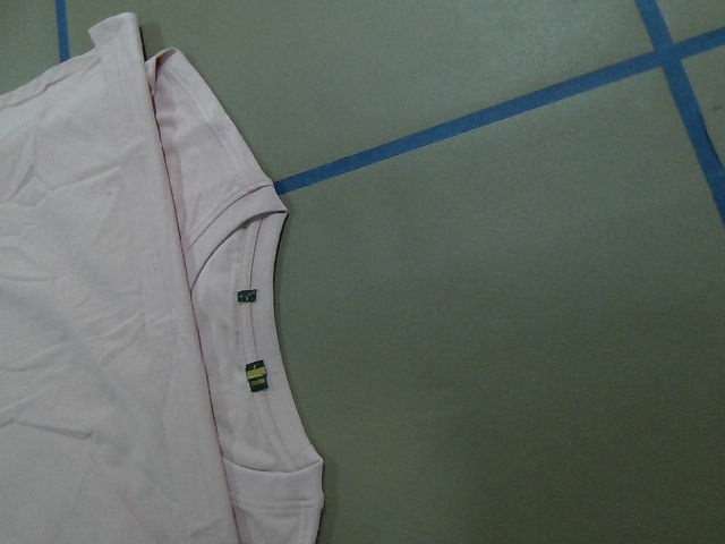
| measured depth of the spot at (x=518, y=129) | 30.2 centimetres |
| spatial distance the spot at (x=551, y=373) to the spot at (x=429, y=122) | 16.1 centimetres |
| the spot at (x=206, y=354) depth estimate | 33.4 centimetres |
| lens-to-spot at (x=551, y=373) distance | 27.4 centimetres |
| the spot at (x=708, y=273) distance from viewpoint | 26.1 centimetres |
